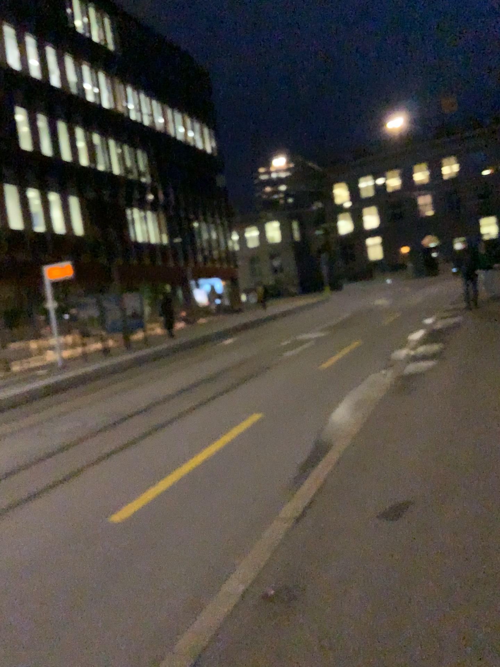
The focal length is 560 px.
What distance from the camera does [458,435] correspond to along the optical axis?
15.1 ft

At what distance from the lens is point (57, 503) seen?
477 cm

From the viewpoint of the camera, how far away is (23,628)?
2963 millimetres

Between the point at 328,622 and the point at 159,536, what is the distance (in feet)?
5.63

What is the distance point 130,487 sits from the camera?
4.91 meters

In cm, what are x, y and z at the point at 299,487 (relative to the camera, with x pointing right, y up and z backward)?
(38, -119, -418)

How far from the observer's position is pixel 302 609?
2.57m

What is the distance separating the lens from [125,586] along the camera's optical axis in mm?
3256

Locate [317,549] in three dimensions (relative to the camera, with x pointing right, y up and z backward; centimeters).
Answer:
(38, -124, -311)

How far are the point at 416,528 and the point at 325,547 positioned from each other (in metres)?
0.52

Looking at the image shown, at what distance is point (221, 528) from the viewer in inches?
151

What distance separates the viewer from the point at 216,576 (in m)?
3.22

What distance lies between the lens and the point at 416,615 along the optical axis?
2.40 meters

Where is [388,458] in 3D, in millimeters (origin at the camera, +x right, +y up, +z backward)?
(1084, -1030, -4383)
